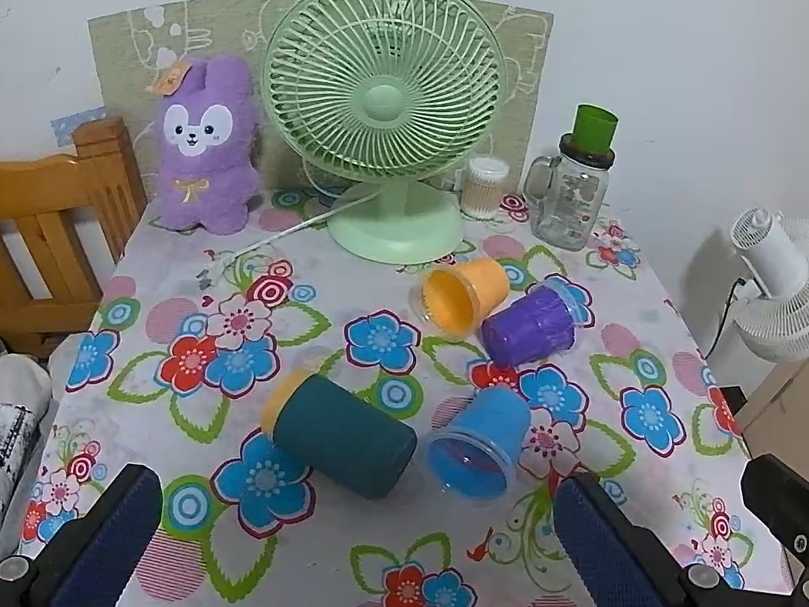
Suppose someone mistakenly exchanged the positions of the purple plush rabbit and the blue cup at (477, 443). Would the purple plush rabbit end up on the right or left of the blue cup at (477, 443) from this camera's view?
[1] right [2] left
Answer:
1
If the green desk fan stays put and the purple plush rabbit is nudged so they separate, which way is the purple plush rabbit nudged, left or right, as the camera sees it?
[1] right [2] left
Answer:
2
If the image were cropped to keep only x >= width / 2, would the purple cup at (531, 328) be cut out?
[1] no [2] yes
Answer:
1
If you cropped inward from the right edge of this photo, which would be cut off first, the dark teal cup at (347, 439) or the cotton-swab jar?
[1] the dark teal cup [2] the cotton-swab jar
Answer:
2
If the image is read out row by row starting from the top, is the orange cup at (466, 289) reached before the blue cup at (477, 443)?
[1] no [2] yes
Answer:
2
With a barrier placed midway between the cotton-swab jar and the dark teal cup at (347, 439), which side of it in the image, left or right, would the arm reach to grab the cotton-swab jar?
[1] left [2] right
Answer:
2
